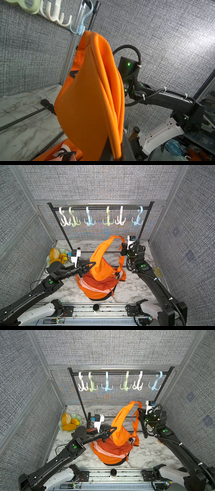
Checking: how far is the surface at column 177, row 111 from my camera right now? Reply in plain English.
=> Roughly 13.4 inches from the viewpoint.
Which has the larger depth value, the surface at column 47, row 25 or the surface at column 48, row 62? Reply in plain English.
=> That's the surface at column 48, row 62.
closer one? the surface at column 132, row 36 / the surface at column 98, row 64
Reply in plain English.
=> The surface at column 98, row 64, by the look of it.
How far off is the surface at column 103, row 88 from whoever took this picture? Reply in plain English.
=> 2.8 inches.
